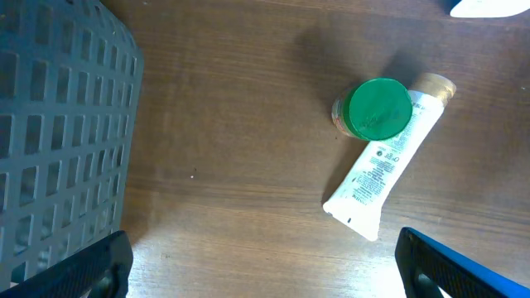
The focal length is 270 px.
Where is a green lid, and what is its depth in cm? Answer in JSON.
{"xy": [378, 104], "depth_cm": 27.7}
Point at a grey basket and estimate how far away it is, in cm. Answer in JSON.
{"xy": [72, 59], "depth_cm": 20.8}
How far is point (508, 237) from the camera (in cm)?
37.2
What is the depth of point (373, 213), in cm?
32.5
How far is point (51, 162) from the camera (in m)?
0.209
